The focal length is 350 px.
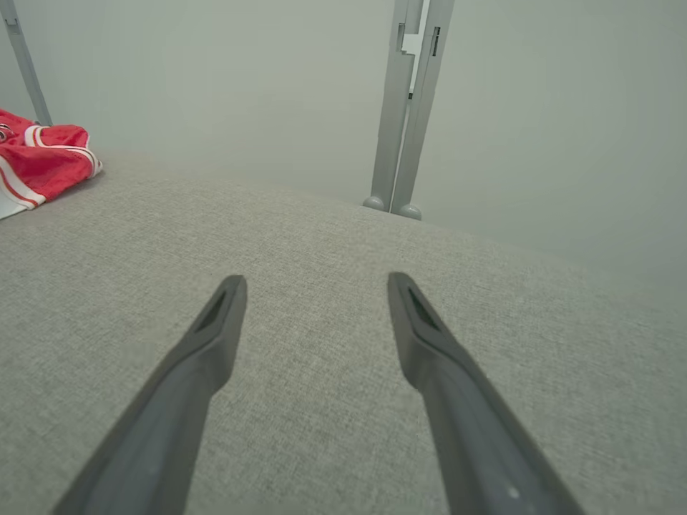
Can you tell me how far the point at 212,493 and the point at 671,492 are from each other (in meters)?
0.17

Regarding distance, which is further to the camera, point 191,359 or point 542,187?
point 542,187

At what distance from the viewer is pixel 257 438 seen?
134mm

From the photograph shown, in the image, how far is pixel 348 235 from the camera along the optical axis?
0.878 ft

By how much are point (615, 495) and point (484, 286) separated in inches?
4.75

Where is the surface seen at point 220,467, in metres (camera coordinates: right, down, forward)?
(-0.045, 0.077, 0.124)

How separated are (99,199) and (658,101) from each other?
615 mm

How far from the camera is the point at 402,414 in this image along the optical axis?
0.15m

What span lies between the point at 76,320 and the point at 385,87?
521 millimetres

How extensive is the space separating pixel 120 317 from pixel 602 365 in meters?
0.25

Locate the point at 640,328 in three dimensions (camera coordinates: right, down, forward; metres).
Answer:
(0.170, 0.041, 0.217)

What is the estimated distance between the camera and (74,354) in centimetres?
15.4

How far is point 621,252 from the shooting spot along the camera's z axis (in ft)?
1.75

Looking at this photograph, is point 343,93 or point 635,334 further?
point 343,93

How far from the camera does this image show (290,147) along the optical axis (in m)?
0.67

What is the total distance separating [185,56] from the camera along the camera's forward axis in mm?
661

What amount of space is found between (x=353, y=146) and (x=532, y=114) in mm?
265

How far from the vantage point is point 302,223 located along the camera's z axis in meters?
0.28

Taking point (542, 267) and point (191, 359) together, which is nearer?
point (191, 359)

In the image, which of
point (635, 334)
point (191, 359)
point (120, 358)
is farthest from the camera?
point (635, 334)

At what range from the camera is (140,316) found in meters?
0.18

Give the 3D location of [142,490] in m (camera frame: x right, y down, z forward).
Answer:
(-0.031, 0.036, 0.051)

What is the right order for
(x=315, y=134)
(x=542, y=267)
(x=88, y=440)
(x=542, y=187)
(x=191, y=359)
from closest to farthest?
(x=191, y=359)
(x=88, y=440)
(x=542, y=267)
(x=542, y=187)
(x=315, y=134)
